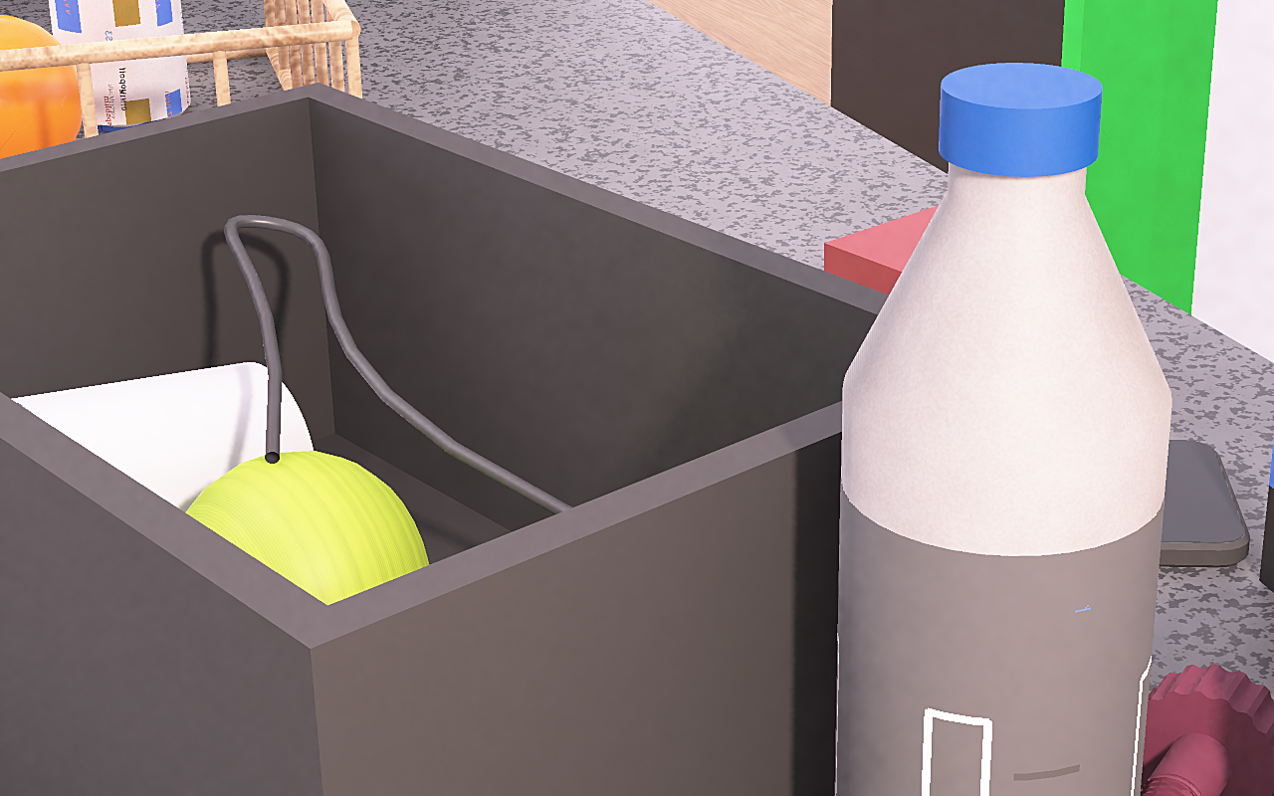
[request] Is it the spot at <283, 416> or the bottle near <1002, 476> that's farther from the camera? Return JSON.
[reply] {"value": "spot at <283, 416>"}
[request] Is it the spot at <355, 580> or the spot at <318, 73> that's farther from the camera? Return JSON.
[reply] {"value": "spot at <318, 73>"}
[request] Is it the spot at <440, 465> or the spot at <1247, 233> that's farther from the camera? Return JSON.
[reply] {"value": "spot at <1247, 233>"}
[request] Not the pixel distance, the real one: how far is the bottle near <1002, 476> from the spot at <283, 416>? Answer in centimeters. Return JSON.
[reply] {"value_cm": 29.1}
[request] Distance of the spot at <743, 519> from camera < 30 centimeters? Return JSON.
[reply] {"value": false}
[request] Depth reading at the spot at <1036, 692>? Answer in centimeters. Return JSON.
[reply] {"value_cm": 45.4}
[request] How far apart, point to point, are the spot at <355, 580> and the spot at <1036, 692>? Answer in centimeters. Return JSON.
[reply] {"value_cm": 19.6}
